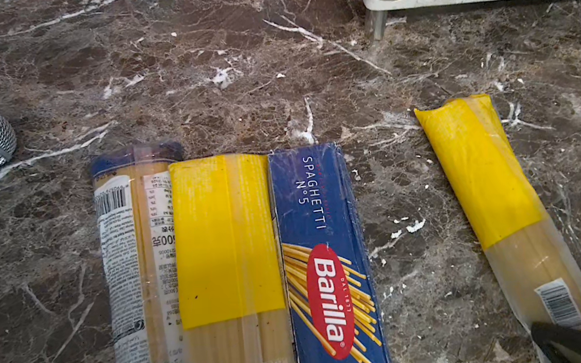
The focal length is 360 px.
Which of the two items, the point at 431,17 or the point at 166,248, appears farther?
the point at 431,17

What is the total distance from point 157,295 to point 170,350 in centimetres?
4.0

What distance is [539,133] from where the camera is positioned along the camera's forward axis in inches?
14.42

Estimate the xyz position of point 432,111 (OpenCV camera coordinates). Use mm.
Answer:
(152, -70, 365)

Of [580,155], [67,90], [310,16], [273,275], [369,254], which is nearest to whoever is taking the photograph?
[273,275]

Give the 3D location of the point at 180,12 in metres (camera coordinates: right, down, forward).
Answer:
(-0.127, -0.191, 0.477)

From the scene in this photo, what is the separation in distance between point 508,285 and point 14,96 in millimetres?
518

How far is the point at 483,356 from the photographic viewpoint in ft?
0.900

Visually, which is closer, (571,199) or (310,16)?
(571,199)

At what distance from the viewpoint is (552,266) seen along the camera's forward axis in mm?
268

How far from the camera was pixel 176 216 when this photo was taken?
0.316 meters

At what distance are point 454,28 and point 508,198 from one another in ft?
0.805

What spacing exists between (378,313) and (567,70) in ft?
1.261

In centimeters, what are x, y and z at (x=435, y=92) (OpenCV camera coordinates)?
(17.1, -9.7, 40.1)

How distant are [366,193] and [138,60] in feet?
0.957

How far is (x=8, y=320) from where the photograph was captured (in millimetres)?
328

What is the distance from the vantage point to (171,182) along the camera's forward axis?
335 mm

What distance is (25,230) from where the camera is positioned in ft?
1.190

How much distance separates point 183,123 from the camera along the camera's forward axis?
0.404m

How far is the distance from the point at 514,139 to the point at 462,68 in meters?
0.106

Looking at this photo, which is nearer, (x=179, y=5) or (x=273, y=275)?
(x=273, y=275)

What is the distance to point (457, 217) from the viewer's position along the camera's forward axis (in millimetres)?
331

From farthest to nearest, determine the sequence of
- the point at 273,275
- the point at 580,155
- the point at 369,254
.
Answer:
the point at 580,155 → the point at 369,254 → the point at 273,275
